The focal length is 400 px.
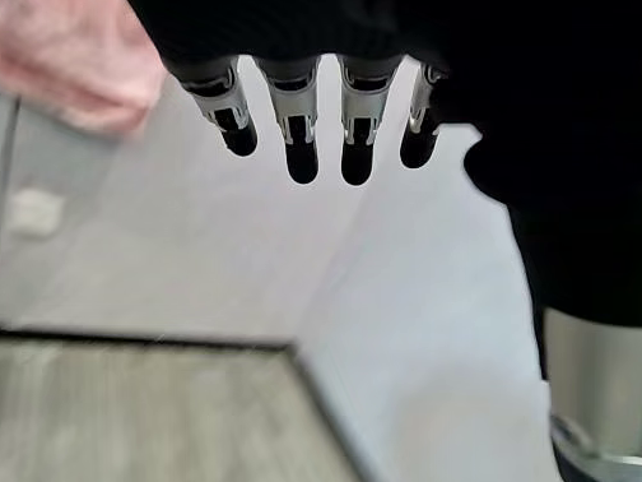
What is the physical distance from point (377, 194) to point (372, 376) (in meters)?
0.49

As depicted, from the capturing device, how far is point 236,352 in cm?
108.9

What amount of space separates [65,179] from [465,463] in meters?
0.93

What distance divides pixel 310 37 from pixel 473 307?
80.4 cm

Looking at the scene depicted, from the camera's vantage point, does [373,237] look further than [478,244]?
Yes

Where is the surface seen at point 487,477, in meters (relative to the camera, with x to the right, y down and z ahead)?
(0.297, 0.423, 0.691)

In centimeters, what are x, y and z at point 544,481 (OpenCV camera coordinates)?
(36.0, 38.7, 61.8)

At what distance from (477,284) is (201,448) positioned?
0.65 meters

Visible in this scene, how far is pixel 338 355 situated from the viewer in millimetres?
1076

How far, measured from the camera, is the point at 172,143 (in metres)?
0.83

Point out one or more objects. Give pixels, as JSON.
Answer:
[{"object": "pink cloth", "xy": [60, 40]}, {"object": "wall socket", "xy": [33, 213]}]

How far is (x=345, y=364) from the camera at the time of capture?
3.427 ft

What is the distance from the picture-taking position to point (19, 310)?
886 millimetres

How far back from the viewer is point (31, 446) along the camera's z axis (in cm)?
67.0

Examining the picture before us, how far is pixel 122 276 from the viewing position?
0.94m

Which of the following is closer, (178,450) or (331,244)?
(178,450)

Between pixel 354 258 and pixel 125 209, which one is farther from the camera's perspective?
pixel 354 258

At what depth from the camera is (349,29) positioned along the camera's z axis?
0.07 meters
